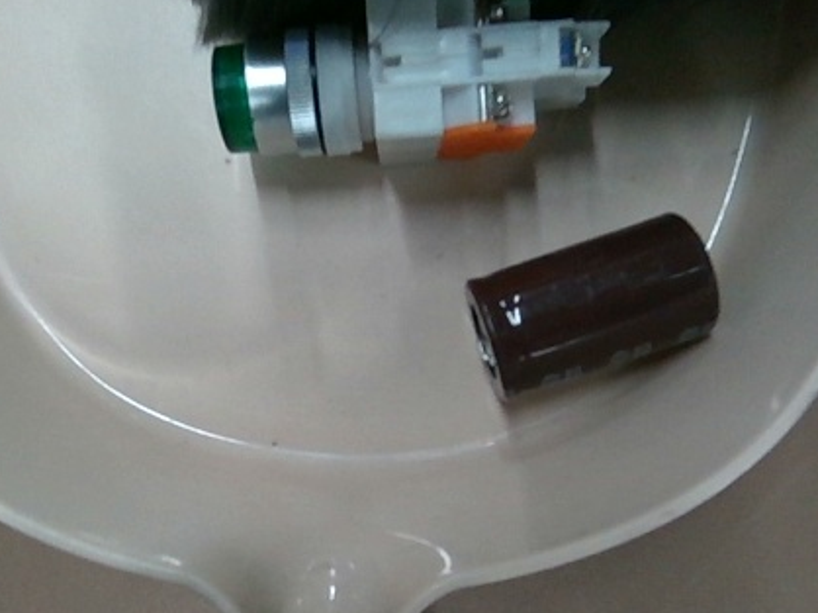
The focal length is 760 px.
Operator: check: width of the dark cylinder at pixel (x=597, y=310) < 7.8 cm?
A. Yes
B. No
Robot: A. Yes
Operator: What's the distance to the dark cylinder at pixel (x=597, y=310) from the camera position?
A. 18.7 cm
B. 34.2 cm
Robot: A. 18.7 cm
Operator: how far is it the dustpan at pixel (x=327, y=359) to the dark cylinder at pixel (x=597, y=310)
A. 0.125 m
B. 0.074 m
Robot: B. 0.074 m
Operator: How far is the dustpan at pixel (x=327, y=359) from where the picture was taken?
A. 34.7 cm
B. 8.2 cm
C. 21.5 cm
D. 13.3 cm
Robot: C. 21.5 cm
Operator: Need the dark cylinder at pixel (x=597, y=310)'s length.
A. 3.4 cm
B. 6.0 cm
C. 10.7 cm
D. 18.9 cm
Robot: B. 6.0 cm
